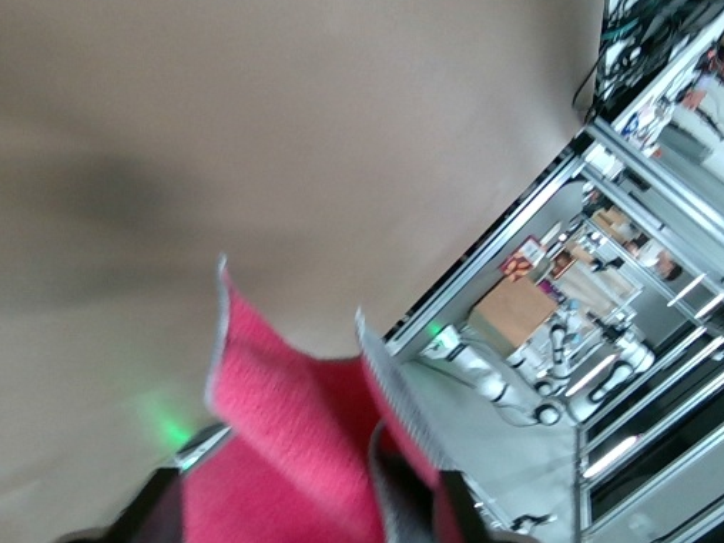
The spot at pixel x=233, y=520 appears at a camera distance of 21.1 cm.
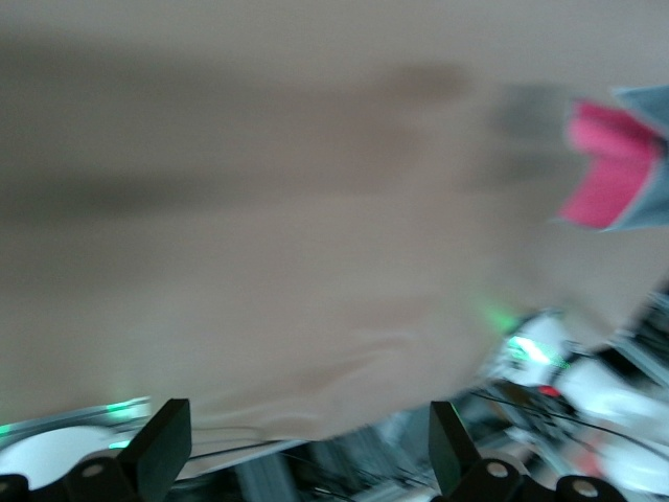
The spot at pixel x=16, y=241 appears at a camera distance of 39.0 cm.
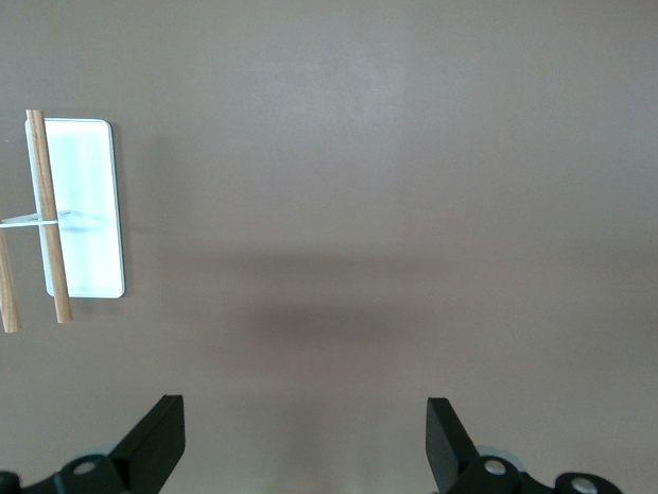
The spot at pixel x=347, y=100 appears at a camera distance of 52.2 cm.
